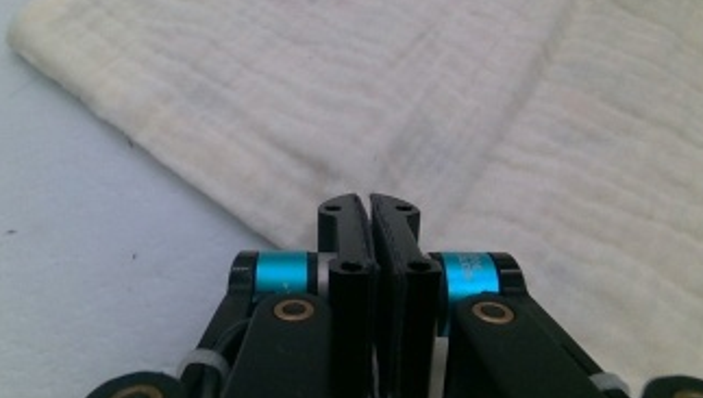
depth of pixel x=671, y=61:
152mm
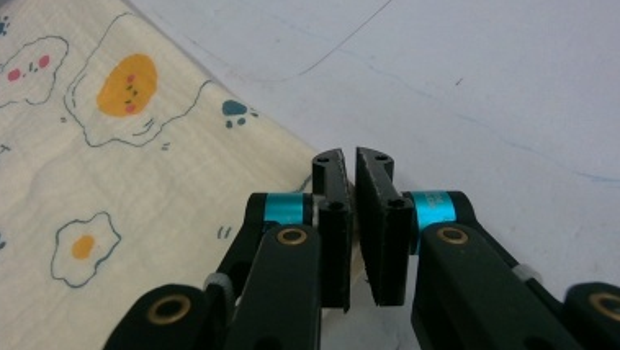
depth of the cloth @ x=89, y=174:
160mm
